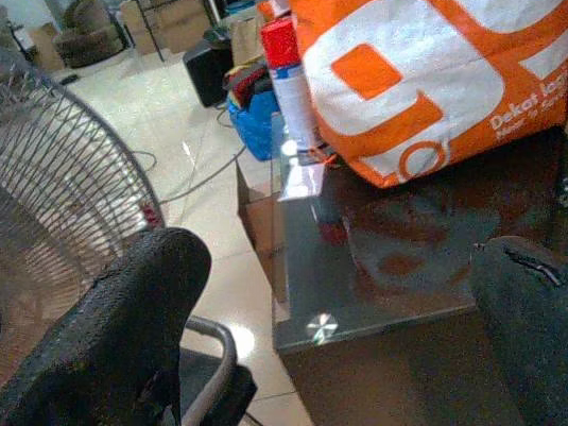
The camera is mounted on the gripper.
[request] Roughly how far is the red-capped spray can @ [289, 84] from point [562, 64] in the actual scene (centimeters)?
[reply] Roughly 32.3 centimeters in a straight line.
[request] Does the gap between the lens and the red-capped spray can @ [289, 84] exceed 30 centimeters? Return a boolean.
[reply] True
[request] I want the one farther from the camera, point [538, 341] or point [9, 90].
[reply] Point [9, 90] is further away.
